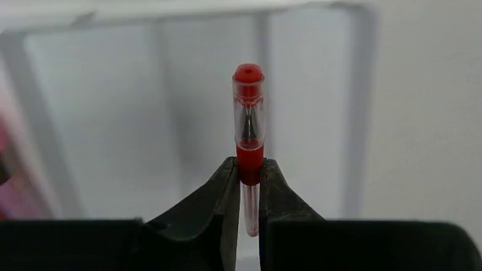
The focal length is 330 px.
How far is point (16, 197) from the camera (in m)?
0.266
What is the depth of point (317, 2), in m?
0.262
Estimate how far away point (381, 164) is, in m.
0.337
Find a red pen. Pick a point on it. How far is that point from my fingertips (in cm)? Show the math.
Where the fingertips would meet: pixel (251, 166), depth ~ 14.9 cm
Red pen: pixel (248, 78), depth ~ 11.3 cm
Forward = object depth - fingertip depth = 11.3 - 14.9 = -3.6 cm
Right of the fingertips ~ 0.0 cm
Down from the fingertips ~ -3.4 cm
Straight-line distance = sqrt(forward**2 + right**2 + down**2) = sqrt((-3.6)**2 + 0.0**2 + (-3.4)**2) = 5.0 cm
